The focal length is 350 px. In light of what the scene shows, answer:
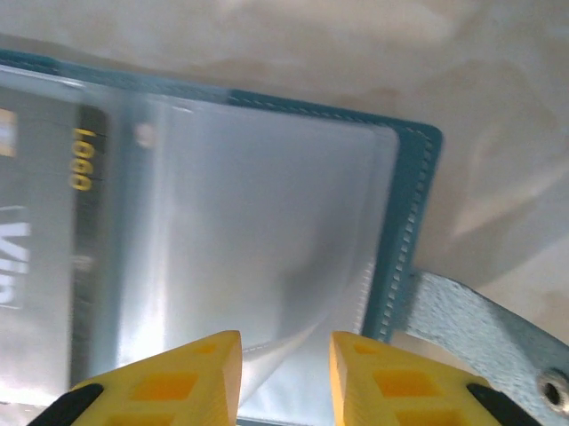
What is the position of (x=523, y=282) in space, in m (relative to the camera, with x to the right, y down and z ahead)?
(0.077, 0.021, 0.111)

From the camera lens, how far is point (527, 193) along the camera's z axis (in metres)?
0.104

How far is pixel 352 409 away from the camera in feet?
0.223

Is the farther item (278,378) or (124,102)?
(278,378)

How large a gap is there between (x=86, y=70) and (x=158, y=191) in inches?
1.36

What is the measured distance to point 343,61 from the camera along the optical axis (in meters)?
0.094

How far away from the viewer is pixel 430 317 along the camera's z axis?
107 mm

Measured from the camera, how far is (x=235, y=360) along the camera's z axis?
82 mm

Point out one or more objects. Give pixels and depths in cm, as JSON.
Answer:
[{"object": "dark card", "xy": [44, 248], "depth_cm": 9.2}]

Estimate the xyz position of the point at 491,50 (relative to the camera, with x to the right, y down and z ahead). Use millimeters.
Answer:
(56, -46, 94)

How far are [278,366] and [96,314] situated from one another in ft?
0.181

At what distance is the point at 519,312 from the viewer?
114 mm

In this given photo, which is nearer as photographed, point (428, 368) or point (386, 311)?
point (428, 368)

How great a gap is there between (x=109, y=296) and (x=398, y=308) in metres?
0.085

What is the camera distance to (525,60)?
0.313 ft

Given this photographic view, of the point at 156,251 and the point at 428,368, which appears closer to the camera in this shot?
the point at 428,368

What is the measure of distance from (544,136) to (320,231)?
0.071m

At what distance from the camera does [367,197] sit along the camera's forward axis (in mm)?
98
